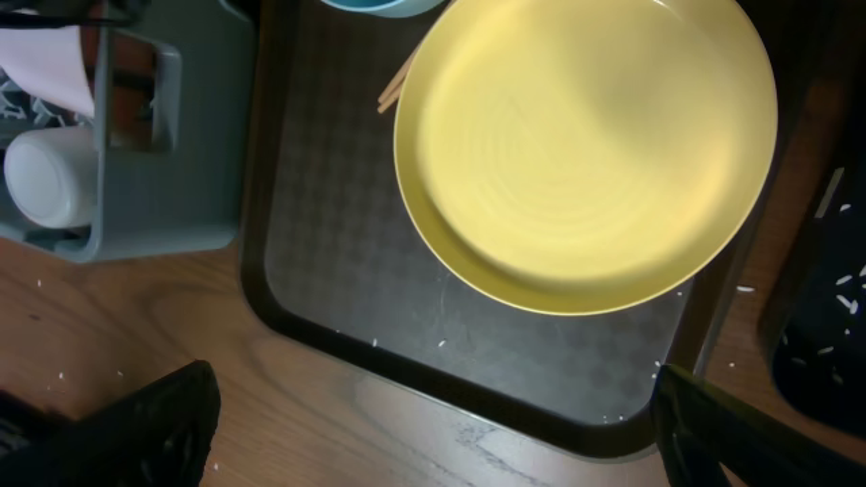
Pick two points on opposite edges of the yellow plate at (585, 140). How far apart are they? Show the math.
Real size ≈ 18.5 cm
Opposite edges: (395, 157), (770, 157)
Size in the image = 770 − 395 = 375 px
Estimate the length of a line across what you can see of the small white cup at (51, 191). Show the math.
Real size ≈ 5.7 cm
Opposite edges: (51, 129), (51, 227)
Size in the image = 227 − 129 = 98 px
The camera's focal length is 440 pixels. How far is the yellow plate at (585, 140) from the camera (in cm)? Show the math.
Depth = focal length × real size / size in the image = 440 × 18.5 / 375 = 21.7 cm
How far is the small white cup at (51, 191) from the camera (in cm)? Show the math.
Depth = focal length × real size / size in the image = 440 × 5.7 / 98 = 25.6 cm
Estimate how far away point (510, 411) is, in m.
0.272
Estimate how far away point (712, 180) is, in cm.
21.5
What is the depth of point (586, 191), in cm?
24.0
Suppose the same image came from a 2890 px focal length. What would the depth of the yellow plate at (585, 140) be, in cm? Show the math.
Depth = focal length × real size / size in the image = 2890 × 18.5 / 375 = 142.6 cm
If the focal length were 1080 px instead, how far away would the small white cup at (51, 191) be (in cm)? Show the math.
Depth = focal length × real size / size in the image = 1080 × 5.7 / 98 = 62.8 cm
